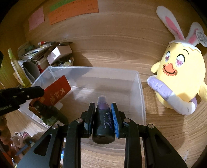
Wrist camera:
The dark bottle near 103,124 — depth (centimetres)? 8.1 centimetres
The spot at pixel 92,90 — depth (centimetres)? 23.4 centimetres
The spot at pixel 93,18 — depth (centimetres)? 17.8 centimetres
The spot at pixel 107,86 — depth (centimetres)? 21.7 centimetres
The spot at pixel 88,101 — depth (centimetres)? 20.8 centimetres
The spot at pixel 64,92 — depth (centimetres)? 20.9 centimetres
